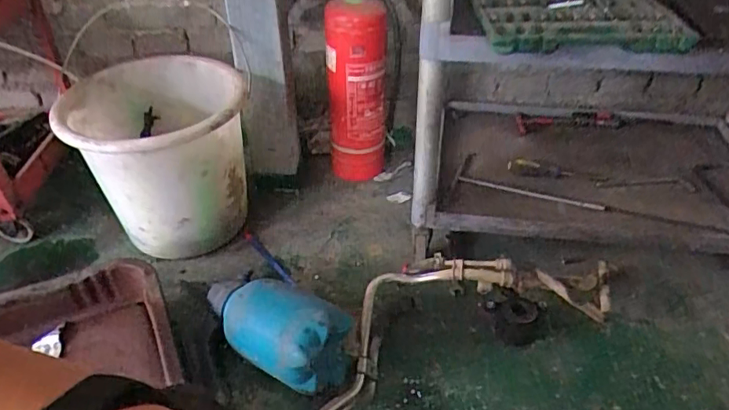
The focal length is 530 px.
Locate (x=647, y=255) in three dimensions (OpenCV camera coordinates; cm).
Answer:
(51.1, 9.1, 95.9)

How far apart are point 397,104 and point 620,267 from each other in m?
0.56

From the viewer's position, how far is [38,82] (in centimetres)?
115.2

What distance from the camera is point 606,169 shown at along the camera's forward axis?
1056 millimetres

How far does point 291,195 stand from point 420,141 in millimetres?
340

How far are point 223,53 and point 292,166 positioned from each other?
0.27 metres

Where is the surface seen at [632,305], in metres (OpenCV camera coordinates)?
(0.476, 0.179, 0.944)

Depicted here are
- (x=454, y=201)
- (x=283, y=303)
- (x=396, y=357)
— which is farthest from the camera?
(x=454, y=201)

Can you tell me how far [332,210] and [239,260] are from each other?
22.7 centimetres

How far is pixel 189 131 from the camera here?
797 mm

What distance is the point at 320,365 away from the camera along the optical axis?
2.492 ft

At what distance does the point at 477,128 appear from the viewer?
1.22 metres

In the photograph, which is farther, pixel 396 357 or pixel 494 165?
pixel 494 165

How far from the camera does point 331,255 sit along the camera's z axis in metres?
1.07

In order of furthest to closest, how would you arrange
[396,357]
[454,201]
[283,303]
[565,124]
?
[565,124]
[454,201]
[396,357]
[283,303]

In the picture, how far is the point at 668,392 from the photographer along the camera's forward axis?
2.730 feet

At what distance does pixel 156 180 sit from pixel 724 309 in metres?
1.01

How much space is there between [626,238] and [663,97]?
67.3 cm

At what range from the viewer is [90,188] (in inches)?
44.69

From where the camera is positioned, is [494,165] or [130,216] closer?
[130,216]

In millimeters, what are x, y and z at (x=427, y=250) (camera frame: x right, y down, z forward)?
(124, 90, 1044)

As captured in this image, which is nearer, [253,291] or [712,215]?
[253,291]

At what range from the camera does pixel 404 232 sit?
3.636 feet
